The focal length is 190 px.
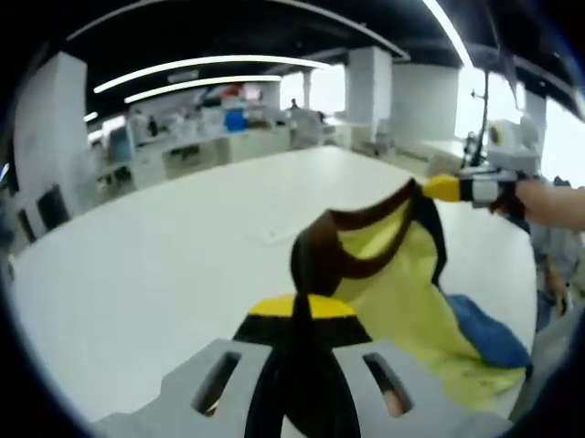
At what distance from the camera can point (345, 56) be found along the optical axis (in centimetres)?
351.5

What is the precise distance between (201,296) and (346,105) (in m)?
4.787

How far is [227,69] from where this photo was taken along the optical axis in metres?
4.134

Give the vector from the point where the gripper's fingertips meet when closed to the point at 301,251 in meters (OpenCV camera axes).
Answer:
(0.003, -0.026, 0.004)

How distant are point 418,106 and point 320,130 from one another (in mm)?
3187

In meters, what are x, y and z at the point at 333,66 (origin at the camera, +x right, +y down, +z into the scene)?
(0.849, -3.806, 3.893)

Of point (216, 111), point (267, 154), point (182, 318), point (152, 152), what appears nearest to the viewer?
point (182, 318)

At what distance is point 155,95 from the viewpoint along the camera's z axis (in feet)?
11.962

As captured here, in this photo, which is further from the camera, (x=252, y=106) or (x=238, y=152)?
(x=252, y=106)

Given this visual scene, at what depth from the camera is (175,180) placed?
699 mm

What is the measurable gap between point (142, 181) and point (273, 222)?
1.936 meters

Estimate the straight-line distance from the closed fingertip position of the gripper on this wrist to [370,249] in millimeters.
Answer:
79

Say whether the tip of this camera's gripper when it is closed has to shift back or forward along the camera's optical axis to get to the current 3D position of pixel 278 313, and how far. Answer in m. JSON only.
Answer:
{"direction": "back", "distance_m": 0.040}

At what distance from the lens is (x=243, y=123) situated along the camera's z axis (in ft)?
6.806

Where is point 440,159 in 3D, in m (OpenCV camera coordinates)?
(1.579, -0.621, 1.720)

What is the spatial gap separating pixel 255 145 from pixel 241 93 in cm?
399.4

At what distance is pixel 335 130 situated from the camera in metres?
2.555

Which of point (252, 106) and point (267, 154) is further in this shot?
point (252, 106)

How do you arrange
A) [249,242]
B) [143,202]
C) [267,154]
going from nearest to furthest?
[249,242]
[143,202]
[267,154]

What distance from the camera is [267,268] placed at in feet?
1.049

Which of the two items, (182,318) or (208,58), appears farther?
(208,58)

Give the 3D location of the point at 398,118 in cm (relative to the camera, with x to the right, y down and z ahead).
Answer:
(237.6, -231.1, 383.9)

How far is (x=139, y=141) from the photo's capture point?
2527mm

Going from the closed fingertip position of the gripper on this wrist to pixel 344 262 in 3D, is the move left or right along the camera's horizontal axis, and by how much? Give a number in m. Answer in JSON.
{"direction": "right", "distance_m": 0.036}

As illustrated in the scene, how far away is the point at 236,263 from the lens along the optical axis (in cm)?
32.9

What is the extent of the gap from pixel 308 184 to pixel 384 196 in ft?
0.800

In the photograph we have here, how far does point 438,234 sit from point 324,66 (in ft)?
18.359
